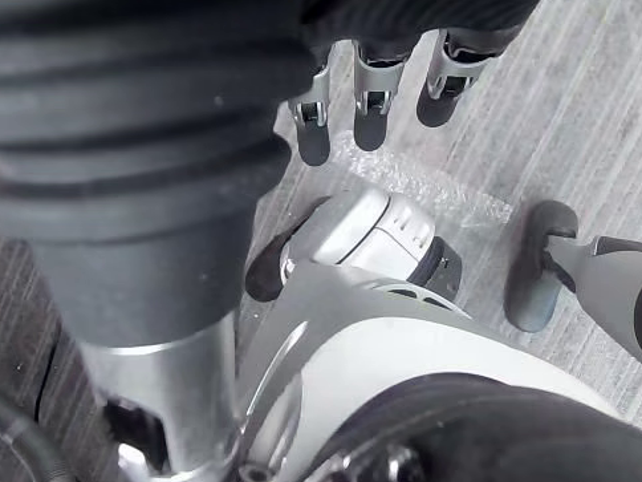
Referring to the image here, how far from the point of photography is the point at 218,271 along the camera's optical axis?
0.062m

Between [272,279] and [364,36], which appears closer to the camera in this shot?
[364,36]

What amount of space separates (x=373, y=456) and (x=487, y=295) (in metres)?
0.648

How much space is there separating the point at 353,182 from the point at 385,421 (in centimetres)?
54.4

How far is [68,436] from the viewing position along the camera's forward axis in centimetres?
63.2

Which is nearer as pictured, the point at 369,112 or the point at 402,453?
the point at 402,453

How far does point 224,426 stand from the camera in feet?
0.258

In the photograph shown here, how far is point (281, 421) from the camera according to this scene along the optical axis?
10.3 centimetres

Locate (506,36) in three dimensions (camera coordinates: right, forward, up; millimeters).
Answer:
(49, 112, 55)

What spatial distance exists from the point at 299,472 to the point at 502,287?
0.651 meters

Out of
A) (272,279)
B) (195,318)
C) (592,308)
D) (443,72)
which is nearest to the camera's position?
(195,318)

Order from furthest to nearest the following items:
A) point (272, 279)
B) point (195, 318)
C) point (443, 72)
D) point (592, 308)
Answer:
1. point (272, 279)
2. point (592, 308)
3. point (443, 72)
4. point (195, 318)

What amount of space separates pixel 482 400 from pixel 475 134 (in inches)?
24.23

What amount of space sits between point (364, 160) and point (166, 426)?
57.2 centimetres

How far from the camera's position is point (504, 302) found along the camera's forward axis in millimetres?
683

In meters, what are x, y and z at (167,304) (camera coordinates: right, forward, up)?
(-0.023, 0.059, -0.010)

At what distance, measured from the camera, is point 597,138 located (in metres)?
0.659

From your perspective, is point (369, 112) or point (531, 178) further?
point (531, 178)

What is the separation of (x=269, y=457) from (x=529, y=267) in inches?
25.52

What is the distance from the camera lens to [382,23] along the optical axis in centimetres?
7.9

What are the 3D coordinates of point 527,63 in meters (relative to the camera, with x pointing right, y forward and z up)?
(0.303, 0.623, 0.264)

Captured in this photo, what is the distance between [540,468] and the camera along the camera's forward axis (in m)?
0.066

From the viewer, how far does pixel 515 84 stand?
62.6 centimetres
